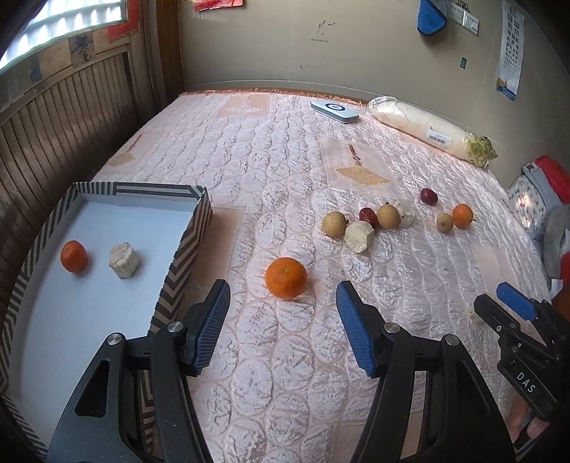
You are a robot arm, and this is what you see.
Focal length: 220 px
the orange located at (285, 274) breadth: 3.0 centimeters
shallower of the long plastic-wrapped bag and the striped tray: the striped tray
